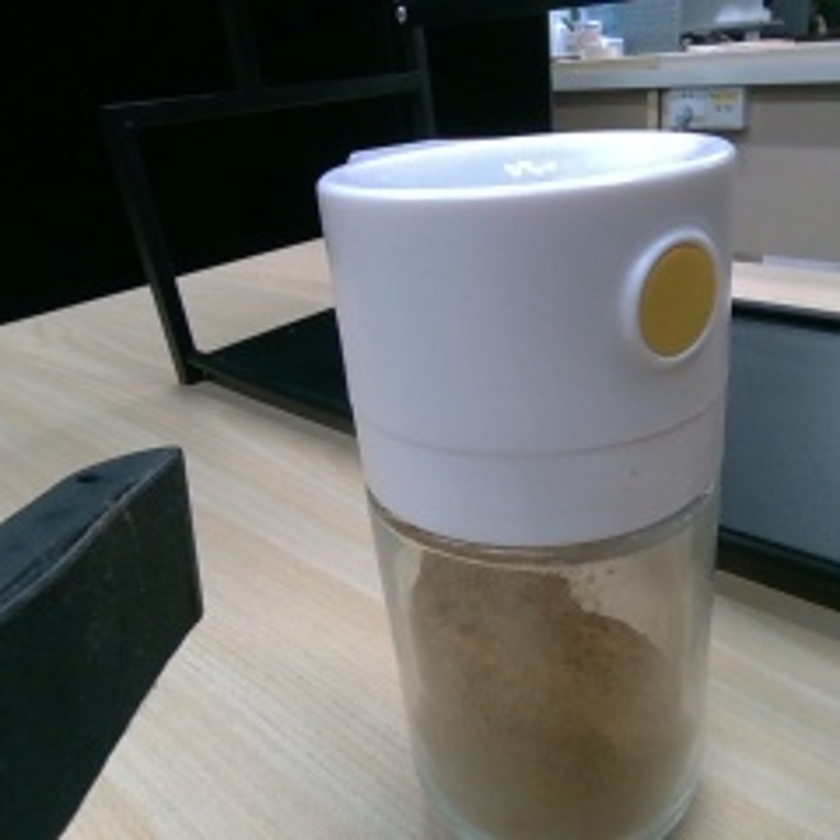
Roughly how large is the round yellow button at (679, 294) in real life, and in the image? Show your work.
Real span ≈ 1.5 cm
Opposite edges: (653, 348), (702, 251)
Span in pixels = √((702 - 653)² + (348 - 251)²) = 109 px
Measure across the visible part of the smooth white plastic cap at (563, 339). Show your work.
Real span ≈ 5.9 cm
Opposite edges: (344, 339), (726, 339)
Span in pixels = 726 - 344 = 382 px
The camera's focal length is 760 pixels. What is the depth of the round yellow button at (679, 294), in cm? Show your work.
Depth = focal length · real span / span in pixels = 760 · 1.5 / 109 = 10.5 cm
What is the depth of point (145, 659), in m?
0.083
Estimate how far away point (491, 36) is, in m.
1.422
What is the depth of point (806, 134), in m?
1.561
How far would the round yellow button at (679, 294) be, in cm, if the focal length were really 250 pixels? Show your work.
Depth = focal length · real span / span in pixels = 250 · 1.5 / 109 = 3.4 cm
